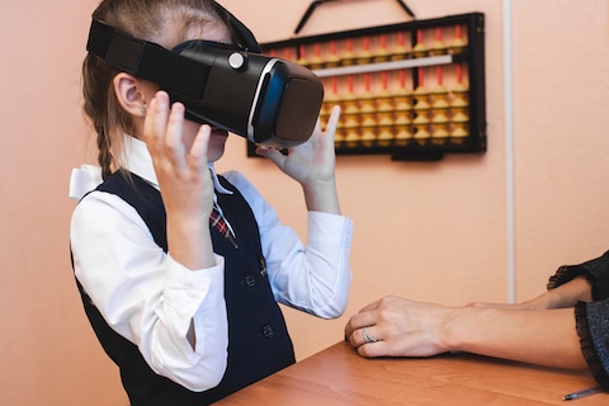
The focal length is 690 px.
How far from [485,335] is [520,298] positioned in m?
1.08

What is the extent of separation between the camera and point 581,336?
0.82 meters

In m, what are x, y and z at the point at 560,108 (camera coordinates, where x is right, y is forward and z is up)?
(0.68, 1.79, 0.25)

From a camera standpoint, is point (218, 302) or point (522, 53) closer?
point (218, 302)

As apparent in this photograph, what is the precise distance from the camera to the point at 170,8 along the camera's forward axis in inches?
39.8

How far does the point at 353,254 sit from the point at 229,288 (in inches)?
47.8

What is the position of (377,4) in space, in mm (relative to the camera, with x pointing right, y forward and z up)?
(222, 2068, 605)

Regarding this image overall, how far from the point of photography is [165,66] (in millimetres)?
832

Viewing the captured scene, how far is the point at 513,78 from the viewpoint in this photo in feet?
6.09

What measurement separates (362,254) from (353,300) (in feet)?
0.54

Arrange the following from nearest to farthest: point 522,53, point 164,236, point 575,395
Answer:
point 575,395, point 164,236, point 522,53

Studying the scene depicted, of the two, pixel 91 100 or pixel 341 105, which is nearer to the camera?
pixel 91 100

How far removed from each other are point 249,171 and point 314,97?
1597 mm

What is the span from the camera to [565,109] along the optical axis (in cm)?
178

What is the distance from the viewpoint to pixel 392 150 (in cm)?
203

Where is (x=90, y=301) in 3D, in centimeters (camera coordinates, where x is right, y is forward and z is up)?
(-30, 99, -14)

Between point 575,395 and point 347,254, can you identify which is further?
point 347,254

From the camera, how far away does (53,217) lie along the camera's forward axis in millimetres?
2449

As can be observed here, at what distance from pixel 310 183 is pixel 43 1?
1.69m

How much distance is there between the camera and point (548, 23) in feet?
5.84

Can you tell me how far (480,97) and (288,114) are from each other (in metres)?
1.18

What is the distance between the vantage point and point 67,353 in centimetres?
248

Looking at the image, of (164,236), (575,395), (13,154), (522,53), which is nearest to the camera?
(575,395)
